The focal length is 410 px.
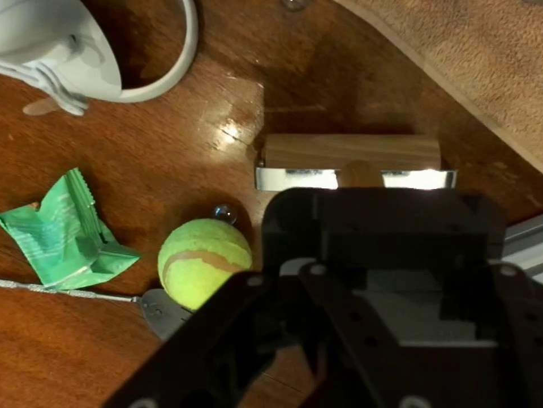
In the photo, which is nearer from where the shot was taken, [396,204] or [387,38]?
[396,204]

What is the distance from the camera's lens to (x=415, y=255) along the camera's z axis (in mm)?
132

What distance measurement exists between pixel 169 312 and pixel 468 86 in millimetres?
280

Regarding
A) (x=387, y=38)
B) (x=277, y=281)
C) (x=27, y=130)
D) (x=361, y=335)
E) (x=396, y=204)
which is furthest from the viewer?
(x=27, y=130)

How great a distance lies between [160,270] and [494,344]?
228 millimetres

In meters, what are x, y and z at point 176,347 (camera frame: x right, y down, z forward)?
(-0.021, 0.032, 0.094)

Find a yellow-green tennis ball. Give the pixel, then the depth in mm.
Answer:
(201, 260), 268 mm

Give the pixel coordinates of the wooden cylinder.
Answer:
(352, 150)

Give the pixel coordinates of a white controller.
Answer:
(51, 51)

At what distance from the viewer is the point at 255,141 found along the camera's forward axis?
0.301m

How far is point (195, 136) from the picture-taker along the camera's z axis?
300 millimetres

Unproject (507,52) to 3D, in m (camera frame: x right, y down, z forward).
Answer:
(0.165, -0.106, 0.278)

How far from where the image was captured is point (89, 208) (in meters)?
0.296

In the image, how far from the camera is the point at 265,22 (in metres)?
0.275

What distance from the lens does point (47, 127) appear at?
0.297 meters

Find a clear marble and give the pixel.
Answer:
(224,214)

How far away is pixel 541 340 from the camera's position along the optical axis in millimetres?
83

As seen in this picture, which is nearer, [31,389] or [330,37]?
[330,37]

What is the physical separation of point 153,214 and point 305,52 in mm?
160

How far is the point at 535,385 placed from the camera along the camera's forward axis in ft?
0.226

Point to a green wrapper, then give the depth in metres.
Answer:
[68,235], 0.280 metres

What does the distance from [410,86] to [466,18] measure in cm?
5.6
